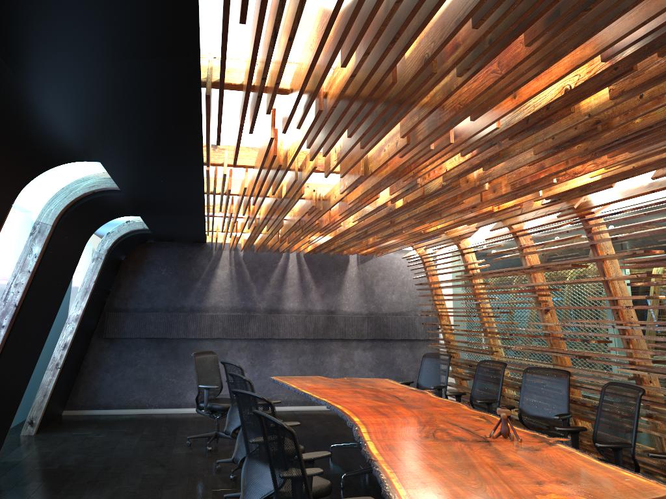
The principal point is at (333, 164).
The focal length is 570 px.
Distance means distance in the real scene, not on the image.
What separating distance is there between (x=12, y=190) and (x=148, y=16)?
113 inches

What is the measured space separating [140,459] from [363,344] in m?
5.14

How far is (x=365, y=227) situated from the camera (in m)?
7.63

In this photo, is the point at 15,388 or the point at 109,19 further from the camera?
the point at 15,388

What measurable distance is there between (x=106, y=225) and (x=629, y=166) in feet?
35.8

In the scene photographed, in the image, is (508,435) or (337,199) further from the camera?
(337,199)

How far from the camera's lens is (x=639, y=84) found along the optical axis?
2.79 meters

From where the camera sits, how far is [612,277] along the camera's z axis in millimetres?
5337

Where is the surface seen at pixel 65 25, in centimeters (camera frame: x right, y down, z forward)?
(-121, -63, 258)

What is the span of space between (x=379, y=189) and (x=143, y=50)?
3.01 meters

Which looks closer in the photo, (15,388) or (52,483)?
(52,483)

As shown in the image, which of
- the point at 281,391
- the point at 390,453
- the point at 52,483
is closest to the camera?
the point at 390,453

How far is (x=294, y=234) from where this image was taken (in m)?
8.75

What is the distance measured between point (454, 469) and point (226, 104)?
332 cm

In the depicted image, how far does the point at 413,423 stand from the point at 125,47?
4279 millimetres

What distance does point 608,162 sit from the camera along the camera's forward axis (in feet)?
14.1

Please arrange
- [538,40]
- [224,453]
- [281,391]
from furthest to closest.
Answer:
[281,391], [224,453], [538,40]

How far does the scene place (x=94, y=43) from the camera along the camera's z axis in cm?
275

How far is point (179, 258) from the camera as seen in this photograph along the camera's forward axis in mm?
10925

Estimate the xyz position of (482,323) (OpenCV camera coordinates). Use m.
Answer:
(2.23, 2.38, 8.47)

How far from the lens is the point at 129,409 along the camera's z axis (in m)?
10.1

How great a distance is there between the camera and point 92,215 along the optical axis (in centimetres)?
690

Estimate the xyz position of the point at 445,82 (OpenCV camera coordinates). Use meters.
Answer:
(0.60, -0.43, 3.04)
